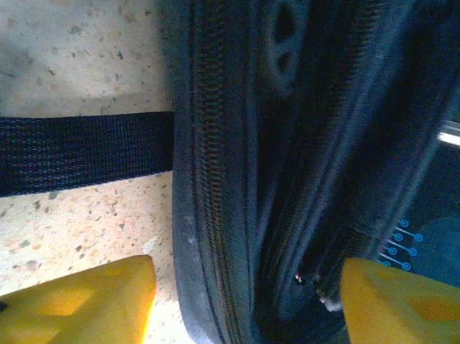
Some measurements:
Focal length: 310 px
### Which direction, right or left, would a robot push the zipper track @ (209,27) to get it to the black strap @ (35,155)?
Left

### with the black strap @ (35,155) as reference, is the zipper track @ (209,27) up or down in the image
Up

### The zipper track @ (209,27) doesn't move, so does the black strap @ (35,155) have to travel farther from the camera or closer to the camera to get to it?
Closer

